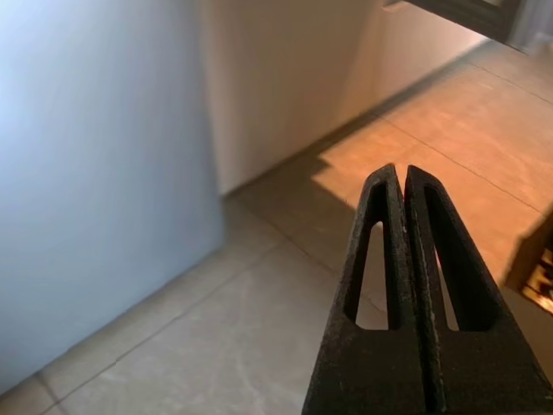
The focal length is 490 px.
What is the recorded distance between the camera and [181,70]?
2.851ft

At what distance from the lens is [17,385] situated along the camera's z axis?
1028 mm

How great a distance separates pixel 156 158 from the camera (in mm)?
937

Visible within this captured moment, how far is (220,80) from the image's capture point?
1.036 meters

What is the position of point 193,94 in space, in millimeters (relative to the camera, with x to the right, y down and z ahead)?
(-145, -205, 915)

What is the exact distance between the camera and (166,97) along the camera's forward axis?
2.885 ft

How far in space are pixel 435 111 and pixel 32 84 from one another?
1262mm

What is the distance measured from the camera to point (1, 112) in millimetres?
719

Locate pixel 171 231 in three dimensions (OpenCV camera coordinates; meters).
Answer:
(-0.213, 0.050, 1.074)

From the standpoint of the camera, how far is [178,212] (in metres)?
1.056

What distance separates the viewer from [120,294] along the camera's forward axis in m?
1.077

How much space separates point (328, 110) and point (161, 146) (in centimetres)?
56.6

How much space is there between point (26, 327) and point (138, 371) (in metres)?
0.223

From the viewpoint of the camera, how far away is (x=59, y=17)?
0.695 meters

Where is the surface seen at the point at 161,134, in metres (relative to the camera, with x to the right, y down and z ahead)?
(-0.201, -0.131, 0.916)

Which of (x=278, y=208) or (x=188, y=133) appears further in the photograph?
(x=278, y=208)

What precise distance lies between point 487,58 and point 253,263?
4.321ft

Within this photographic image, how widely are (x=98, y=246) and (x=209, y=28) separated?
1.490ft

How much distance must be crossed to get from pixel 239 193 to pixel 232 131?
0.256 m

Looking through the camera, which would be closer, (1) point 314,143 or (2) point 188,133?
(2) point 188,133

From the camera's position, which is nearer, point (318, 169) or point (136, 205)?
point (136, 205)
